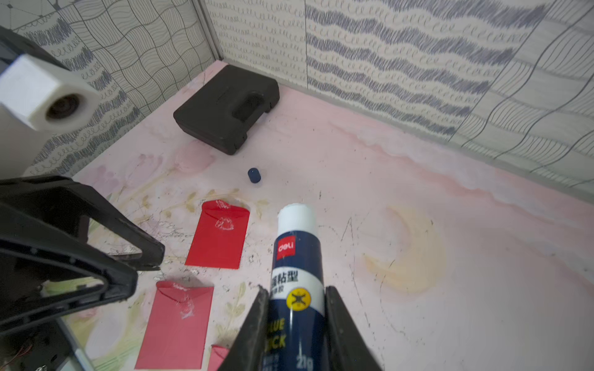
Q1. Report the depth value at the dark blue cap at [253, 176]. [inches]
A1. 18.4 in.

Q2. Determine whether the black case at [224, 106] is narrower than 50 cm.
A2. Yes.

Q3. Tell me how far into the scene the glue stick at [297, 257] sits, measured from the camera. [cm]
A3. 9.5 cm.

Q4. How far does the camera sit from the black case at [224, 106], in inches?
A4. 20.7 in.

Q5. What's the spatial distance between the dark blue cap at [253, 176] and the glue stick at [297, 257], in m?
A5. 0.388 m.

